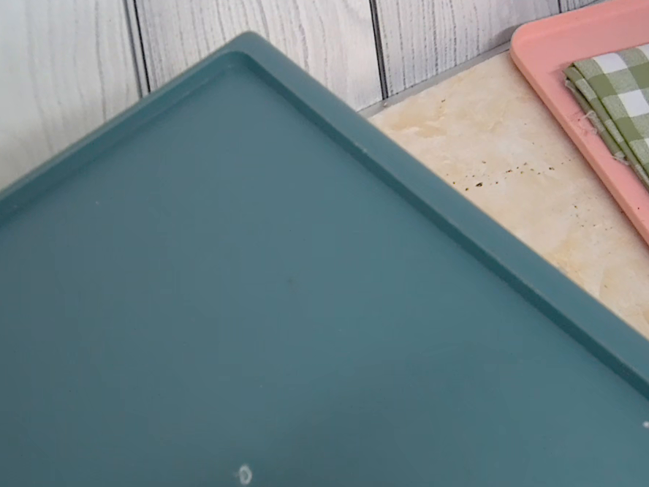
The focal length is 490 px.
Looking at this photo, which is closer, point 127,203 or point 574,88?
point 127,203

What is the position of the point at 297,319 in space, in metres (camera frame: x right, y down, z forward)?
(-0.007, 0.019, 0.123)

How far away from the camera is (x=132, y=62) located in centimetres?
34.9

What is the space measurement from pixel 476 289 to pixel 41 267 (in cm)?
11.8

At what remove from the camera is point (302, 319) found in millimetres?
123

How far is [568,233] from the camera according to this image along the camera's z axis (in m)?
0.424

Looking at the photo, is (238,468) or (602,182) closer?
(238,468)

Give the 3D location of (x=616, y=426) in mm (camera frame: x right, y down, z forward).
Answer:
(67, 40, 111)

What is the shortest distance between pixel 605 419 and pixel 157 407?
0.341 ft

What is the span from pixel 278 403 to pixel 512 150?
0.417 m

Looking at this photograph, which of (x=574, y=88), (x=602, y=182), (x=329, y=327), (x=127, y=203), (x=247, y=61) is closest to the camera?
(x=329, y=327)

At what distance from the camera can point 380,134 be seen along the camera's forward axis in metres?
0.155

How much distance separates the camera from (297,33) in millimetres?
412

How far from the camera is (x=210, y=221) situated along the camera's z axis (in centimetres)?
14.2

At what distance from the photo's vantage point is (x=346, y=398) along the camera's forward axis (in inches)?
4.34

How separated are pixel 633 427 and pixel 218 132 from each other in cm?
13.5

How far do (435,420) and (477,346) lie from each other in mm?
23

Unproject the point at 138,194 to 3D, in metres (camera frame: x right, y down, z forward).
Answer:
(-0.055, -0.012, 0.147)

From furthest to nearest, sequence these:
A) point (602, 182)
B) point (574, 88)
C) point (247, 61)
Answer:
point (574, 88) > point (602, 182) > point (247, 61)

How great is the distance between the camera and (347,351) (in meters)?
0.118

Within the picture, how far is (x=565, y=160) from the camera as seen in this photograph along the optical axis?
46.7 cm

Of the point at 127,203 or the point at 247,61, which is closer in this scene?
the point at 127,203
